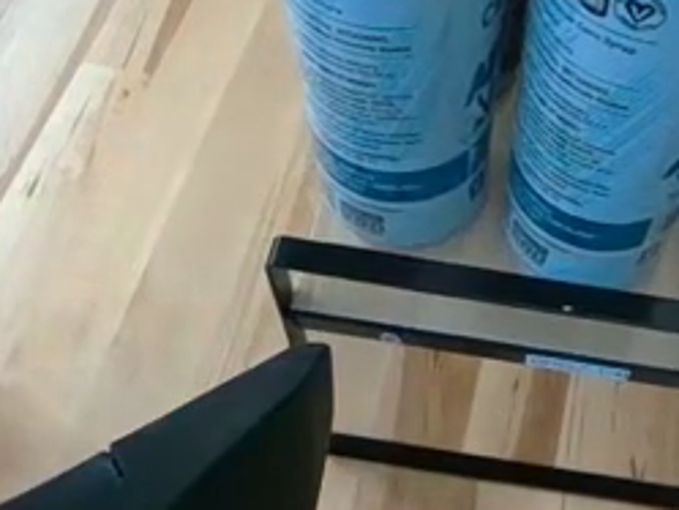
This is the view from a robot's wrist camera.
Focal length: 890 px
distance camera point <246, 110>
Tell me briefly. 20.4 inches.
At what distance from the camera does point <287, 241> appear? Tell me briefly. Estimated at 10.5 inches.
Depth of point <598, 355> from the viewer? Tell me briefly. Somewhere near 10.6 inches.
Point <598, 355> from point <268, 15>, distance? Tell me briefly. That's roughly 14.1 inches.
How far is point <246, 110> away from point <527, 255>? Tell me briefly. Around 10.9 inches.
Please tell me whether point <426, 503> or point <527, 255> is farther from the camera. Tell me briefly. That would be point <426, 503>.
